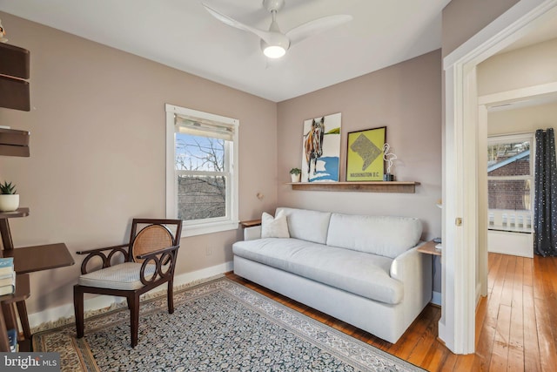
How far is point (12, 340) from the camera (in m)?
1.426
